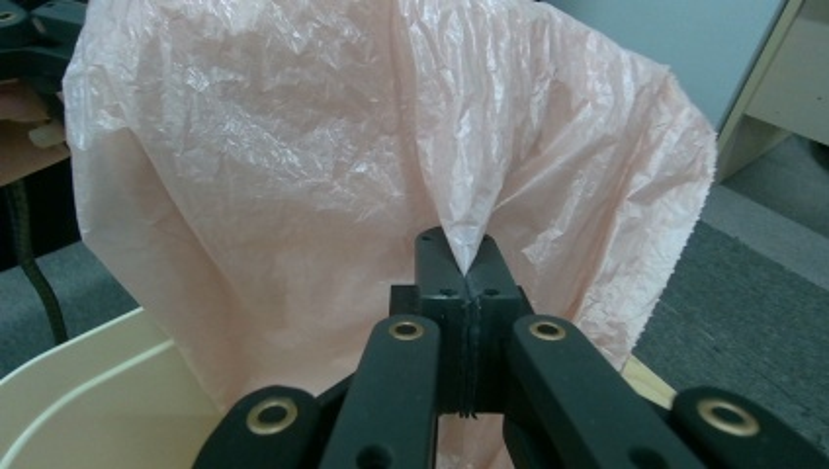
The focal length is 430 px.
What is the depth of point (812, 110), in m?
1.077
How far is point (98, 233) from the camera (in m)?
0.116
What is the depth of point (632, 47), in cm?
135.2
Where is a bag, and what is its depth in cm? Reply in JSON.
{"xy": [296, 196], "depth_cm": 11.9}
